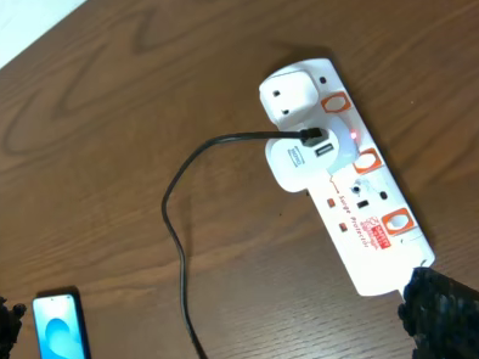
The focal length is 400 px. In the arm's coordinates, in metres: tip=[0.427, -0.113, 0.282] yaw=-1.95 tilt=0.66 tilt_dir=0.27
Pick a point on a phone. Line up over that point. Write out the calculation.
Phone: at (62, 336)
Spot straight below the gripper: (328, 233)
Offset right in the picture ~ -0.310 m
Offset up in the picture ~ -0.138 m
Picture right, in the arm's axes = (cos(yaw), sin(yaw)) = (cos(-1.95), sin(-1.95)) = (-0.370, -0.929)
Picture up, in the arm's axes = (-sin(yaw), cos(yaw)) = (0.929, -0.370)
Move = offset right * picture right + offset up * picture up = -0.310 * (-0.370, -0.929) + (-0.138) * (0.929, -0.370) = (-0.014, 0.339) m
Goal = tip + move = (0.427, -0.113) + (-0.014, 0.339) = (0.413, 0.226) m
Distance to move = sqrt((-0.014)**2 + 0.339**2) = 0.339 m
Already lined up (within 0.02 m)? 0.339 >= 0.02, so no
